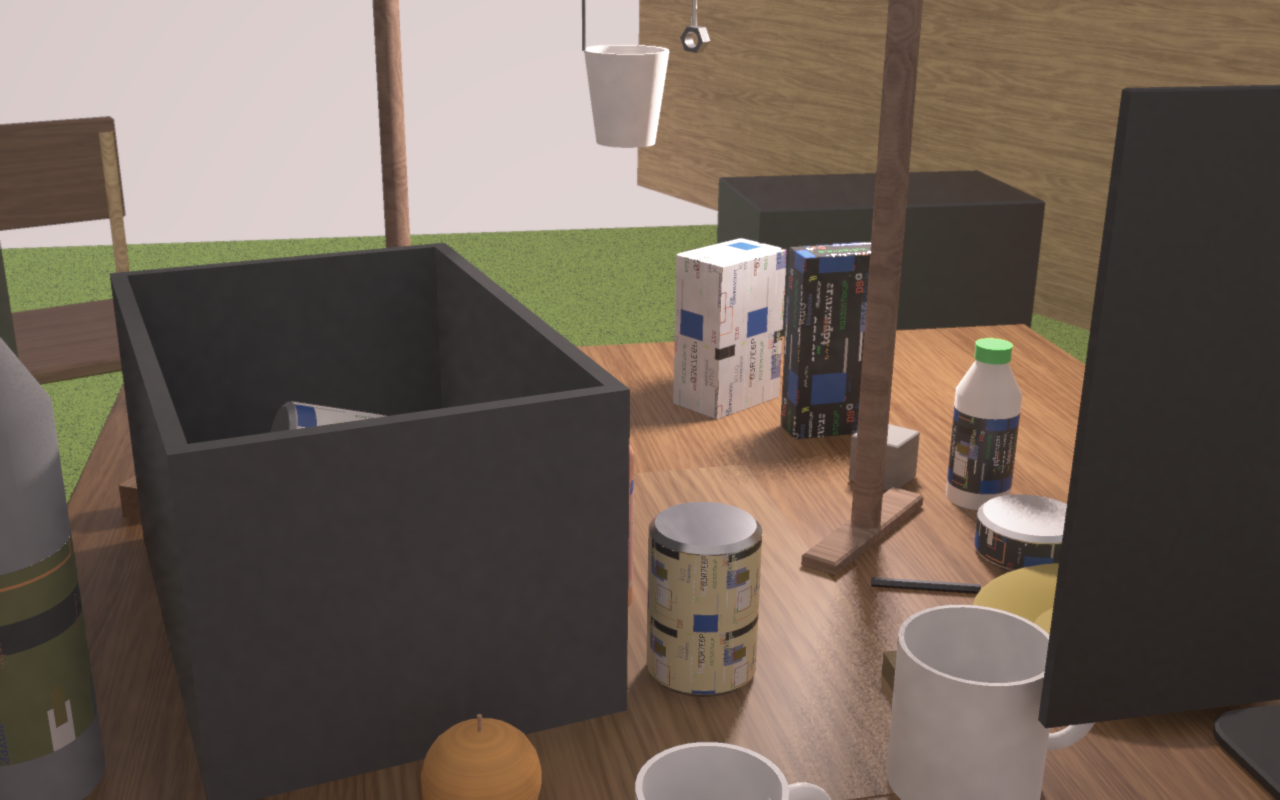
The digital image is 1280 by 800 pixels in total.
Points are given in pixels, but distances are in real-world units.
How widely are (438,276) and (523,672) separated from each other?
1.302 ft

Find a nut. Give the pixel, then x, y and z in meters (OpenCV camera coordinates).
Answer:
(688, 41), at (0.038, -0.284, 1.086)

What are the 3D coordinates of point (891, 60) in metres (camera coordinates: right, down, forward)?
(0.181, -0.244, 0.985)

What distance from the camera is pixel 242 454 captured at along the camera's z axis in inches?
28.40

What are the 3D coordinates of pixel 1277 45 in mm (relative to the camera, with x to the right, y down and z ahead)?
(1711, -951, 3679)

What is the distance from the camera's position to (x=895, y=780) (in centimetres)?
80.3

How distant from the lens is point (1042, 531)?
1.058 meters

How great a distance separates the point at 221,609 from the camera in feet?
2.444

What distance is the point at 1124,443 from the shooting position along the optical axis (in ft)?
2.233

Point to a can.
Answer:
(703, 598)

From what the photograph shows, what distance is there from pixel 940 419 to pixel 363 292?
0.600 metres

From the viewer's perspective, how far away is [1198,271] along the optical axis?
2.151 feet

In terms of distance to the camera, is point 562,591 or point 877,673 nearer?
point 562,591

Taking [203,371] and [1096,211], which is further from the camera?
[1096,211]

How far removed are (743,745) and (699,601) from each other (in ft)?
0.303

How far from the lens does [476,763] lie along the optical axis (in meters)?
0.735

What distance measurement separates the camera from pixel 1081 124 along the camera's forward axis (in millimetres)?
4258

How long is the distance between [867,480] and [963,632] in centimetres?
27.8

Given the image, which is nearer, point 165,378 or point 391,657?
point 391,657
